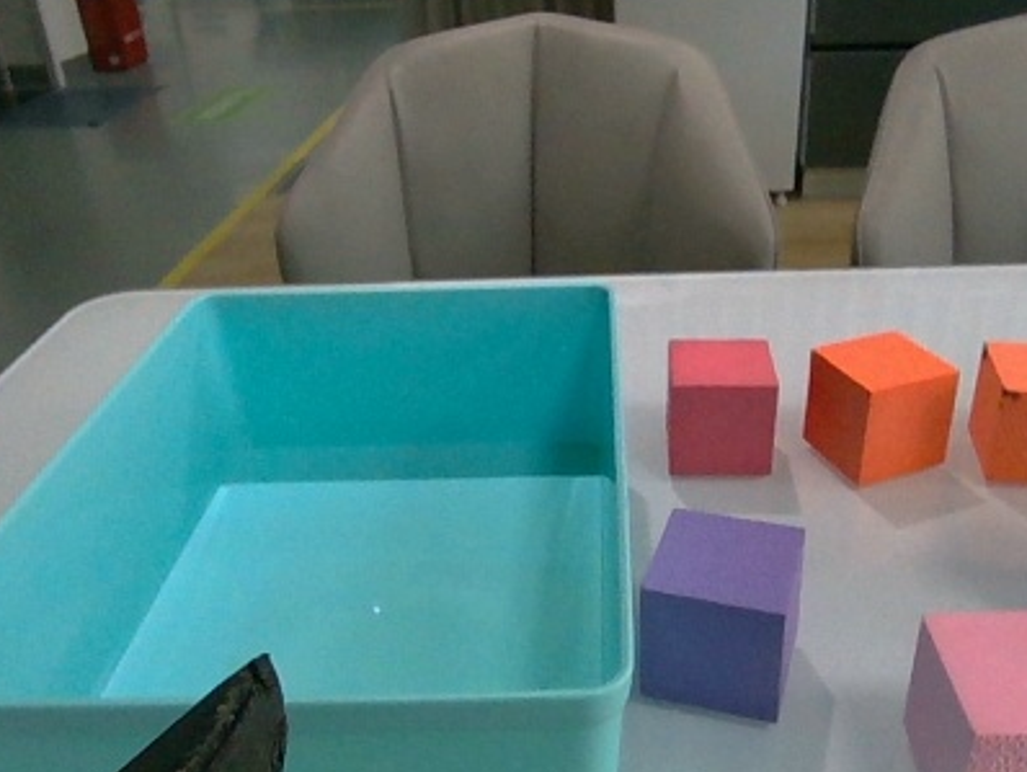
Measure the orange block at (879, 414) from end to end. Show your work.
Physical span ≈ 8.8 cm
Edges: (872, 480), (889, 331)
Span in the image = √((889 - 872)² + (480 - 331)²) = 150 px
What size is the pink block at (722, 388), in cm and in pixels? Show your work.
Physical span ≈ 7.7 cm
Edges: (722, 339), (722, 473)
Span in the image = 473 - 339 = 134 px
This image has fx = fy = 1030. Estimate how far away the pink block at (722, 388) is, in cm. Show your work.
Distance = focal length × physical span / span in the image = 1030 × 7.7 / 134 = 59.2 cm
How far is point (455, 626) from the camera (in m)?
0.483
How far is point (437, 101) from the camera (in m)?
1.019
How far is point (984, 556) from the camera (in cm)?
52.2
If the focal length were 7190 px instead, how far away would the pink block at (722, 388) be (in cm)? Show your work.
Distance = focal length × physical span / span in the image = 7190 × 7.7 / 134 = 413.2 cm
